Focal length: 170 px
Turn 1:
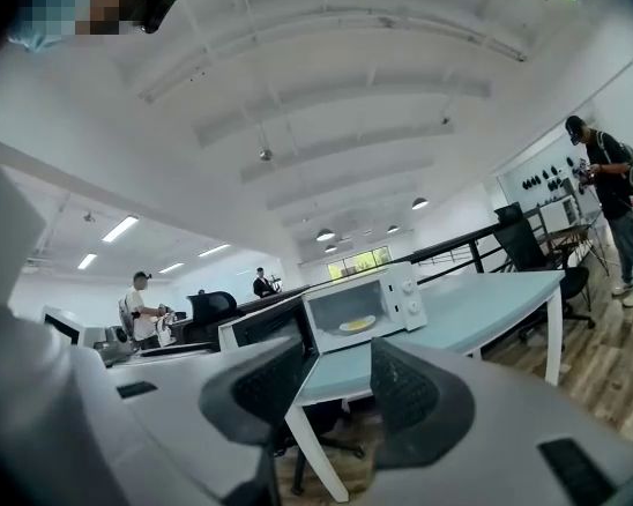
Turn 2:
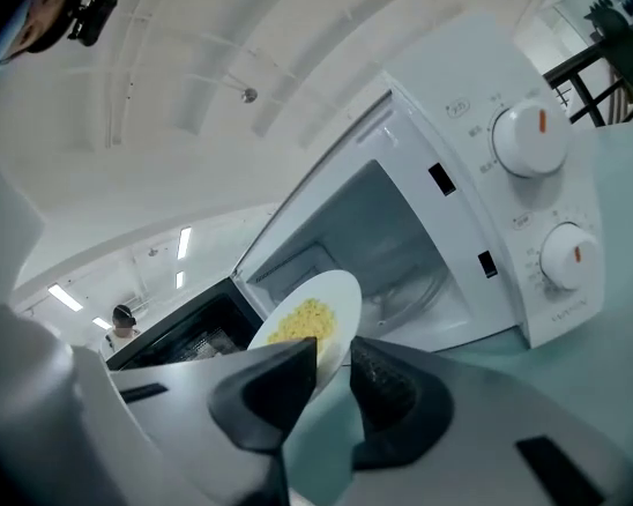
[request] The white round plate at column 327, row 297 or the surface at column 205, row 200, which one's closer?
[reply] the white round plate at column 327, row 297
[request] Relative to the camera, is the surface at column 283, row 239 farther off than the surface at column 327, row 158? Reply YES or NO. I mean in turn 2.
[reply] YES
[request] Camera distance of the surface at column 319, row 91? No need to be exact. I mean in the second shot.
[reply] approx. 9 feet
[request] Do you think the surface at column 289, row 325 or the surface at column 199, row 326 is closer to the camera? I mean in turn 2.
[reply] the surface at column 289, row 325
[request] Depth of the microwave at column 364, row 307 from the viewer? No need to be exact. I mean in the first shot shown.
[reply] approx. 3 feet
